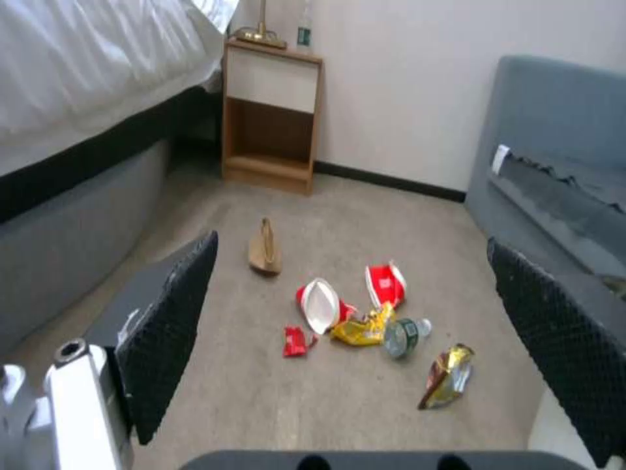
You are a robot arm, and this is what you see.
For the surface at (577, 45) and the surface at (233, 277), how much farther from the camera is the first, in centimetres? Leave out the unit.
57
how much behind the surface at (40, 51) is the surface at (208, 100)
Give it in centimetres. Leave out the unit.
81
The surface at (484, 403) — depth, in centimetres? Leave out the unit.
66
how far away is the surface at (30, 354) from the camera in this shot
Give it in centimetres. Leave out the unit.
57
